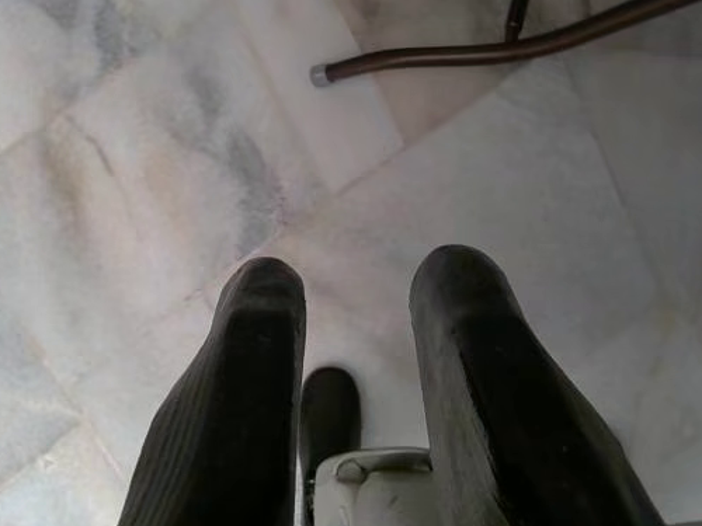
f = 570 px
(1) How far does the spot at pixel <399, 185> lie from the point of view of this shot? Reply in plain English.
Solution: The spot at pixel <399, 185> lies at roughly 69.6 cm from the camera.
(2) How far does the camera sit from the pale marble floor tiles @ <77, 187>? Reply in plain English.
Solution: From the viewpoint of this photo, the pale marble floor tiles @ <77, 187> is 66.5 cm away.
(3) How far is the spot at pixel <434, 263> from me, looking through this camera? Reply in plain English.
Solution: Seen from the camera, the spot at pixel <434, 263> lies at a depth of 10.2 cm.
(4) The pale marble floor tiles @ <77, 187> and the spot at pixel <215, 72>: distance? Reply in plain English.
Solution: The segment joining the pale marble floor tiles @ <77, 187> and the spot at pixel <215, 72> has a length of 21.6 cm.
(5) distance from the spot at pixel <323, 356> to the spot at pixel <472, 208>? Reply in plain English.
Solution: From the spot at pixel <323, 356> to the spot at pixel <472, 208> it is 25.1 cm.
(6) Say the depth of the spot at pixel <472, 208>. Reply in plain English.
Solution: In this image, the depth of the spot at pixel <472, 208> is roughly 69.8 cm.
